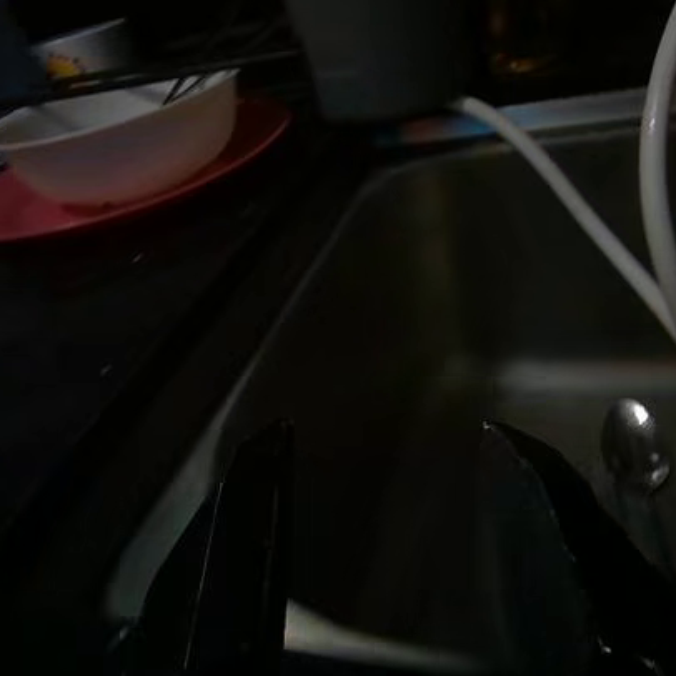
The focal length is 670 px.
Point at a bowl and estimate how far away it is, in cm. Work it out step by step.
Pixel: (105, 149)
Edges: (8, 166), (231, 127)
Apparent size = sqrt((231 - 8)^2 + (166 - 127)^2) = 226 px
Real size: about 12.5 cm
Depth = focal length * real size / apparent size = 670 * 12.5 / 226 = 37.1 cm
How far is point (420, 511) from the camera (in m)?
0.433
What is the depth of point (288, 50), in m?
0.402
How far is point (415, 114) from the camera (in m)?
0.436
